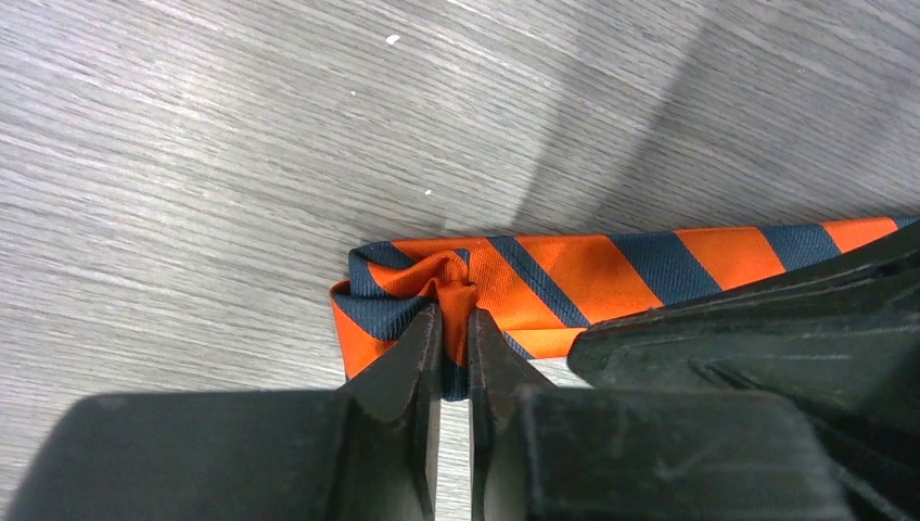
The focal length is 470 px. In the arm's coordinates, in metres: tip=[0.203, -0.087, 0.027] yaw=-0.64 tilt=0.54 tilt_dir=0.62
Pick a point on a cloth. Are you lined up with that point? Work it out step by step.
Cloth: at (553, 284)
Spot straight below the gripper: (452, 319)
Offset right in the picture: about 0.038 m
Offset up in the picture: about 0.004 m
Picture right, in the arm's axes = (cos(yaw), sin(yaw)) = (cos(-0.64), sin(-0.64)) = (0.802, -0.597)
Picture up, in the arm's axes = (-sin(yaw), cos(yaw)) = (0.597, 0.802)
Move = offset right * picture right + offset up * picture up = 0.038 * (0.802, -0.597) + 0.004 * (0.597, 0.802) = (0.033, -0.019) m
New position = tip + move = (0.203, -0.087) + (0.033, -0.019) = (0.236, -0.106) m
Length of the move = sqrt(0.033^2 + (-0.019)^2) = 0.038 m
Lined up (within 0.02 m)? 0.038 >= 0.02, so no
